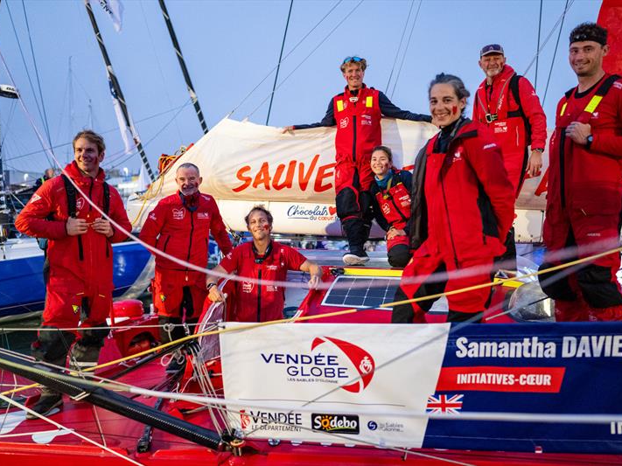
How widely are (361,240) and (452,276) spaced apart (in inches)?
100.0

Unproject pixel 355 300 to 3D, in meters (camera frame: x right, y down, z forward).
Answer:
(0.34, 0.51, 3.99)

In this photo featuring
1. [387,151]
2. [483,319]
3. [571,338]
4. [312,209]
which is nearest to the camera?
[571,338]

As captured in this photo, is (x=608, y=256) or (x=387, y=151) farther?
(x=387, y=151)

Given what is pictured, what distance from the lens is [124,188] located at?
4257cm

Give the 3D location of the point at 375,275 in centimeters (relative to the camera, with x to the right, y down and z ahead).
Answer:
(56, 37, 450)

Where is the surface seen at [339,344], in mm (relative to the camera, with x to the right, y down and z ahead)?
(138, 532, 2507)

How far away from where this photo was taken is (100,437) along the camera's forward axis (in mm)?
3139

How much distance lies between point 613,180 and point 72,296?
341cm

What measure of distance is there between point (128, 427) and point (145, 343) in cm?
165

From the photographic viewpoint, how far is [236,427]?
2765mm

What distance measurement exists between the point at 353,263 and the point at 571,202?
2339 millimetres

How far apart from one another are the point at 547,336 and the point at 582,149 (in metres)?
1.22

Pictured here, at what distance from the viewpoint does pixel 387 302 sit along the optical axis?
12.7ft

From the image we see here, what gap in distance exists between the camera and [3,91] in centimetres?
961

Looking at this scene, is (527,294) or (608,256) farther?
(527,294)

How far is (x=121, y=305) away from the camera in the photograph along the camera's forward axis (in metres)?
5.39

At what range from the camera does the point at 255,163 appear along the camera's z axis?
6.15m

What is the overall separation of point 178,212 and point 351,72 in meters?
2.18

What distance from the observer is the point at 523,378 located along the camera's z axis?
93.1 inches

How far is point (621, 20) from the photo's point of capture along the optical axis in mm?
5003

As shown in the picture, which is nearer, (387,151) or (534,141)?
(534,141)

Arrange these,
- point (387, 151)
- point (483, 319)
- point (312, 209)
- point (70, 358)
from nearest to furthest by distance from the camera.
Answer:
point (483, 319), point (70, 358), point (387, 151), point (312, 209)
